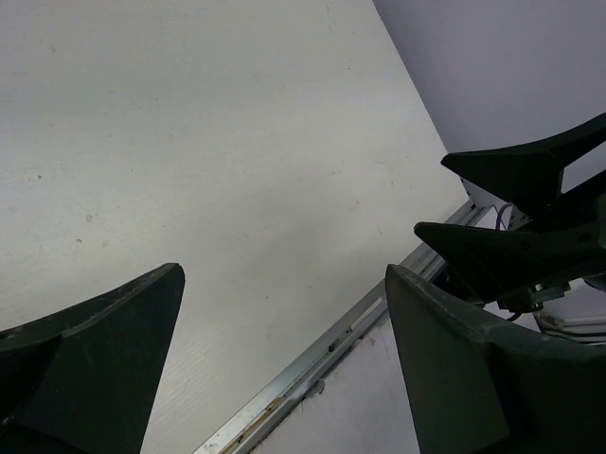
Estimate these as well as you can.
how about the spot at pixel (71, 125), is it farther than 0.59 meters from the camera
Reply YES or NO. NO
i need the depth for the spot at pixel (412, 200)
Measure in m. 0.602 meters
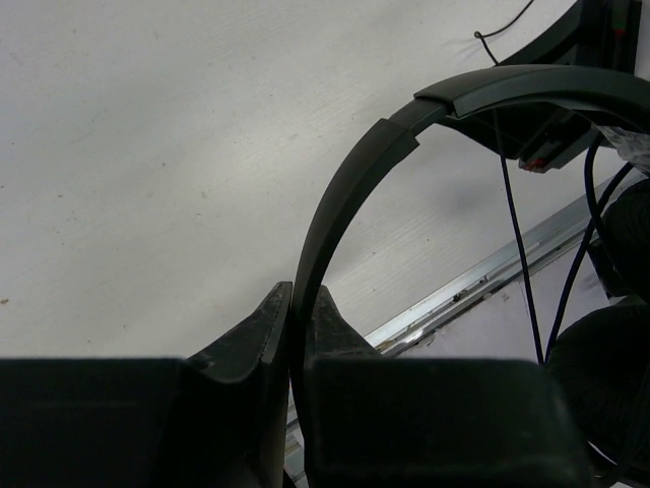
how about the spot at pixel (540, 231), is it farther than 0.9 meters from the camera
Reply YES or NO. NO
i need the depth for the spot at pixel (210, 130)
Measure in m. 0.375 meters
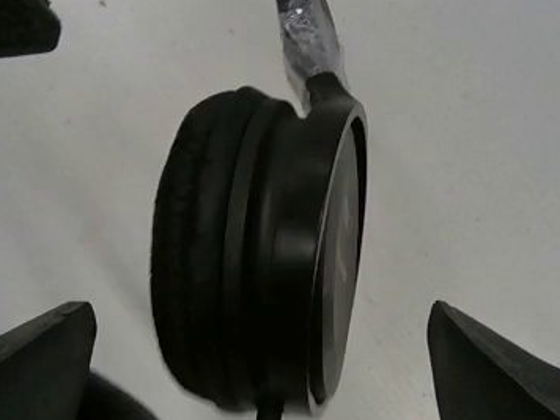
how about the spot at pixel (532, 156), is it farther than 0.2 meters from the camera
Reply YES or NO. YES
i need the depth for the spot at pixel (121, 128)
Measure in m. 0.437 meters
